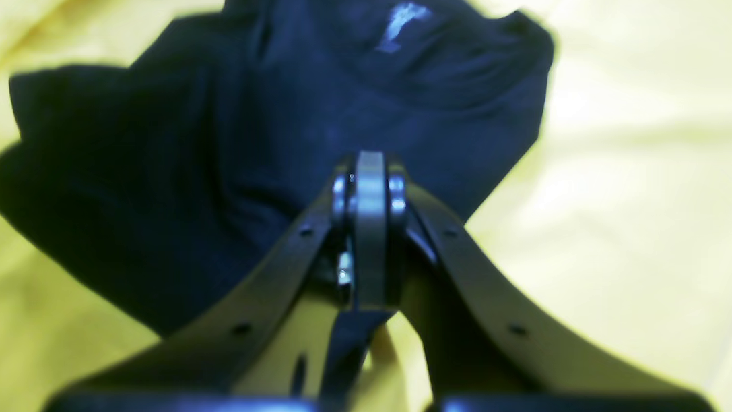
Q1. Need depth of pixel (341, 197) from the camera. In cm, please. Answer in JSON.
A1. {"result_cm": 9.6}

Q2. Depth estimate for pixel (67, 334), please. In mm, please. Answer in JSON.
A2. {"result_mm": 192}

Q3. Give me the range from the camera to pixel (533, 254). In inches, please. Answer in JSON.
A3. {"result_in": 9.6}

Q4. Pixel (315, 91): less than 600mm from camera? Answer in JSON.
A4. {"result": true}

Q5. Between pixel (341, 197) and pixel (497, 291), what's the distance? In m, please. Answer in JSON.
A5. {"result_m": 0.046}

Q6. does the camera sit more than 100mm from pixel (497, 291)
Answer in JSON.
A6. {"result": false}

